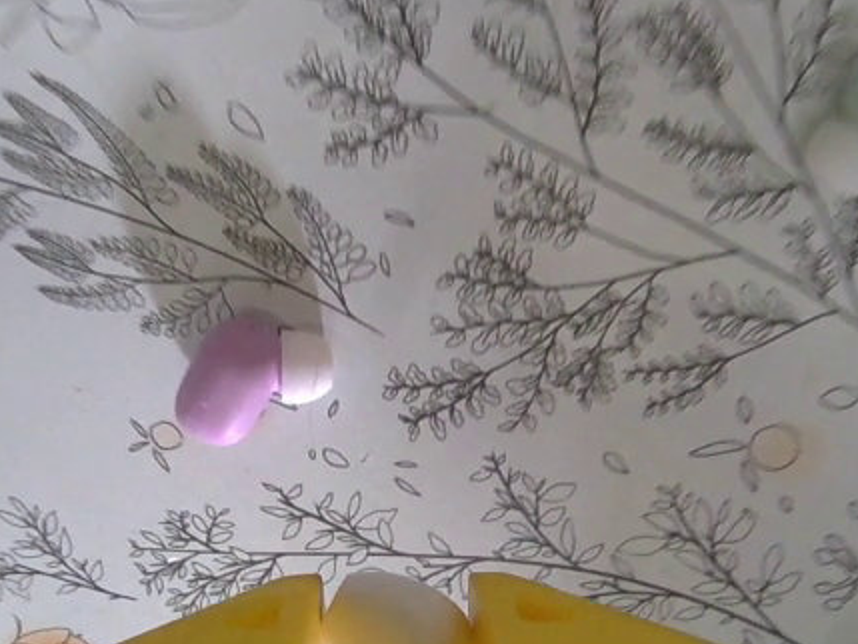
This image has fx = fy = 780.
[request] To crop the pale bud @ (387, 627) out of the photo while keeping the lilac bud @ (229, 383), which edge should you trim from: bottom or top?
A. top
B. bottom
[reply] B
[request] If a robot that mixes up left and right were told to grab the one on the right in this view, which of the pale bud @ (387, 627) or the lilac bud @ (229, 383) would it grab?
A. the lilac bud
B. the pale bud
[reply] A
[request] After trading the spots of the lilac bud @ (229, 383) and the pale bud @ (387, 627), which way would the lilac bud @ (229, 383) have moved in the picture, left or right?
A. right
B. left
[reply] A
